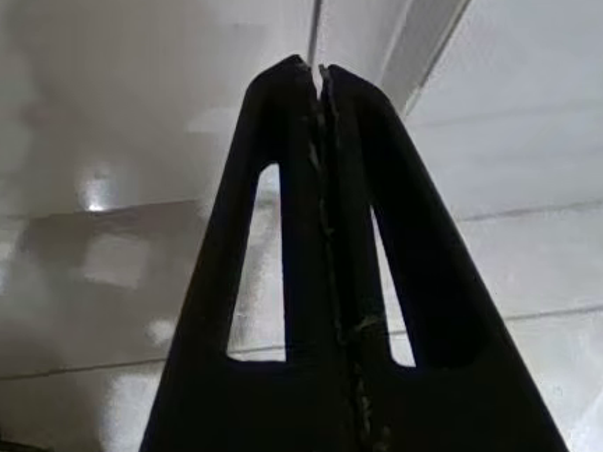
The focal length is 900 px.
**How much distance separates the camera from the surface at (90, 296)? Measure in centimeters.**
103.9 cm.

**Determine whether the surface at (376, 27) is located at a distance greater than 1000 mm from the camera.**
Nope.

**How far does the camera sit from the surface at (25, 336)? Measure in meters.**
1.036 m.

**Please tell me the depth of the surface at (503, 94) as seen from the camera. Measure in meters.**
0.611 m.

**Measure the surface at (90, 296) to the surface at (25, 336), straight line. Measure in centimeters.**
8.7 cm.

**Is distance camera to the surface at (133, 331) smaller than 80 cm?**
Nope.

